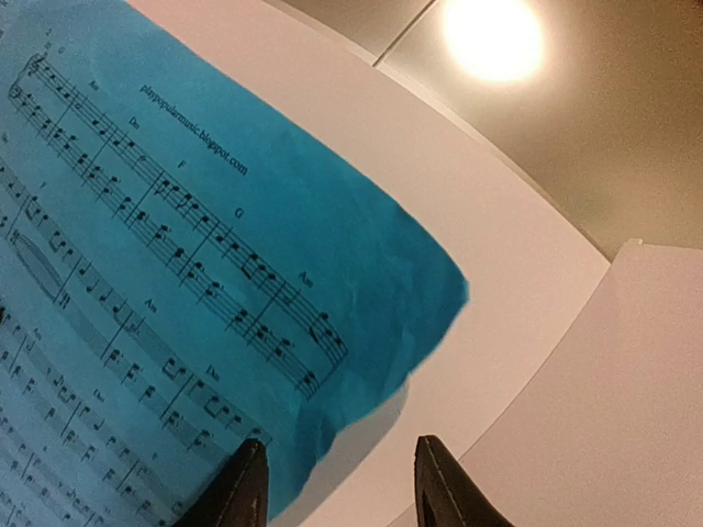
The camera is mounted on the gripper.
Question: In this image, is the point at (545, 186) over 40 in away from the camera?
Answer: no

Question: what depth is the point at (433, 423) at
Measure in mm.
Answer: It's roughly 534 mm from the lens.

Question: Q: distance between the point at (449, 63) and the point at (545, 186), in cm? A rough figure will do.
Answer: The distance is about 26 cm.

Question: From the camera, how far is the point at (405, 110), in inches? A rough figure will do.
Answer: 20 in, roughly.

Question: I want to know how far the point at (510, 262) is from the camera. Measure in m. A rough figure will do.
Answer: I'd say 0.51 m.

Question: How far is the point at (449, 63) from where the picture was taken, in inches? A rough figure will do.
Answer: Its depth is about 21 in.

